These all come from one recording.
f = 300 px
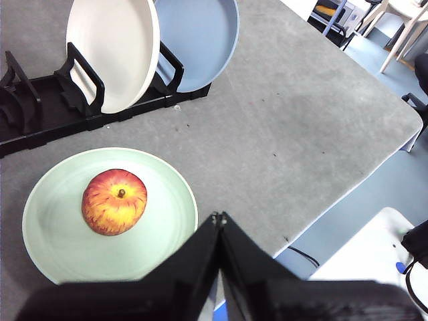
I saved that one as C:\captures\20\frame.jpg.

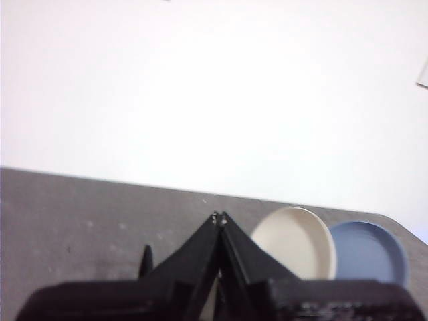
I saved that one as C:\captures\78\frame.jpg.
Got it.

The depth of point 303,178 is 0.985 metres.
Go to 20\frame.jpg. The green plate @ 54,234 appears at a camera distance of 0.353 metres.
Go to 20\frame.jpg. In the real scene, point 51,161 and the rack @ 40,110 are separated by 0.070 metres, point to point.
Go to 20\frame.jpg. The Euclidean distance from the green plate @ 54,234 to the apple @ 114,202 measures 0.089 metres.
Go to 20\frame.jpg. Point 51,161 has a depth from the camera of 0.412 metres.
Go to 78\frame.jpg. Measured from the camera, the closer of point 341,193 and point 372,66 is point 372,66.
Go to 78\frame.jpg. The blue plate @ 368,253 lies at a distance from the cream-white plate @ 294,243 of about 0.157 metres.
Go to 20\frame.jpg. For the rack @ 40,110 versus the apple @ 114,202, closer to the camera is the apple.
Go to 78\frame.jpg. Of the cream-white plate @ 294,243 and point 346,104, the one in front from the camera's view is the cream-white plate @ 294,243.
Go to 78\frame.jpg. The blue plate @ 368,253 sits 0.576 metres from the camera.
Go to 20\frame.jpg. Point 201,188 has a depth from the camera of 0.459 metres.
